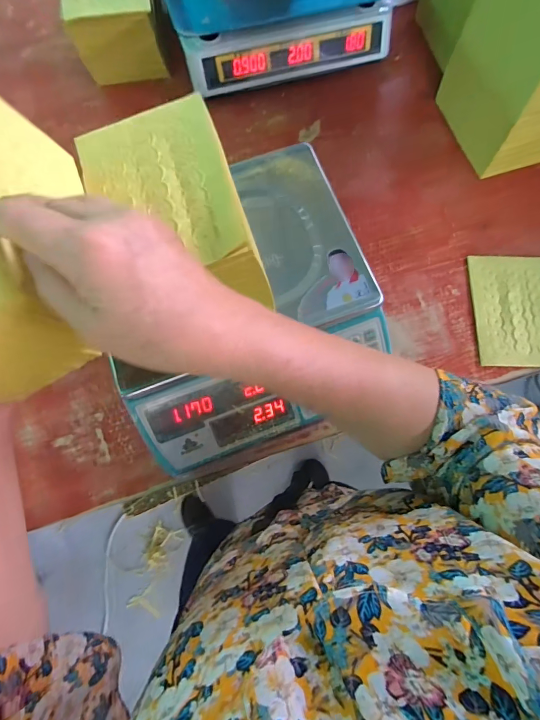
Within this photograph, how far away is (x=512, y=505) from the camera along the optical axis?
0.770ft

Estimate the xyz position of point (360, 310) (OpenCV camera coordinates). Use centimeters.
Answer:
(10.2, -5.7, 42.0)

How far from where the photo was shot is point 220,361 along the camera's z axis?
0.695 ft

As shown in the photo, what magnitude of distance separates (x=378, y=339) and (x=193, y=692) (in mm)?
341

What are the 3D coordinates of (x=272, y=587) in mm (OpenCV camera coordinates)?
(3, 145, 259)

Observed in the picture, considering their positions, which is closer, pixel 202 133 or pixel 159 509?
pixel 202 133

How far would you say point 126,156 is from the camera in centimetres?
33.7

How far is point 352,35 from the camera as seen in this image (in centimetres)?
54.9

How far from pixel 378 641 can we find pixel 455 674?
35mm

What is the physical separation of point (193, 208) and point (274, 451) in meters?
0.307

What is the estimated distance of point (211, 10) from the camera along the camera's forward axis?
52.1cm

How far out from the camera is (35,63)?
652mm

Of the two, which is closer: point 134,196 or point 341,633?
point 341,633

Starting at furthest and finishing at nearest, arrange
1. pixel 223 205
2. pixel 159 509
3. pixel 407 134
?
pixel 159 509
pixel 407 134
pixel 223 205

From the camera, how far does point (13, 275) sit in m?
0.223

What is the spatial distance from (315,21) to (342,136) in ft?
0.505

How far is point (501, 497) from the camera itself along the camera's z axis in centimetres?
24.0

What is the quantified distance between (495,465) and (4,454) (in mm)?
358

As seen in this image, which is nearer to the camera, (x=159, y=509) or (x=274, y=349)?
(x=274, y=349)

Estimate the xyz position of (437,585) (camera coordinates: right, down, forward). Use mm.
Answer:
(92, 121, 211)

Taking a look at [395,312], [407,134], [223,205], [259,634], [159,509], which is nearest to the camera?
[259,634]

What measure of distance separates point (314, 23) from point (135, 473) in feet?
2.177

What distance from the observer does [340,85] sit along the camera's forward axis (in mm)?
603
